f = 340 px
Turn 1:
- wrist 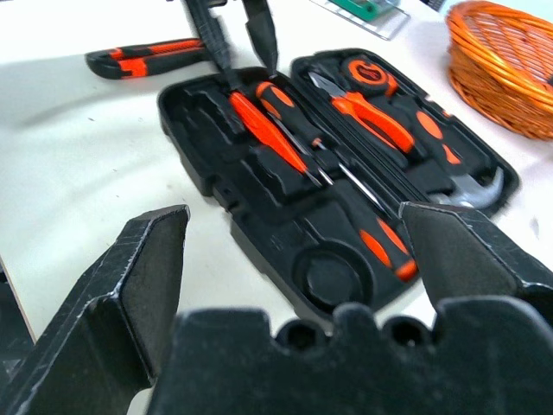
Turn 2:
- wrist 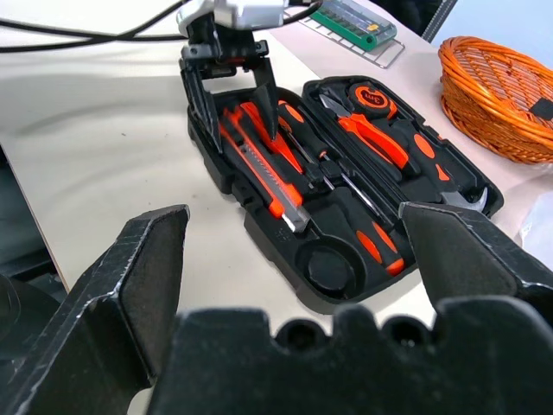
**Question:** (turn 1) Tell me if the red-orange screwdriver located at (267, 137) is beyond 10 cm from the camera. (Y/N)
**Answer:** Y

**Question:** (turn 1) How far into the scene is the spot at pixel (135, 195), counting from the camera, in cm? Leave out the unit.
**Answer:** 24.7

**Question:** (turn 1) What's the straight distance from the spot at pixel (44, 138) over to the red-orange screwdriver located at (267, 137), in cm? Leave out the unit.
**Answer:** 17.2

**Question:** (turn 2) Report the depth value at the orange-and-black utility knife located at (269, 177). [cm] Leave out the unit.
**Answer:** 29.2

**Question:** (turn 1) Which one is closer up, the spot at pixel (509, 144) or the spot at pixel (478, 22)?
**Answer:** spot at pixel (509, 144)

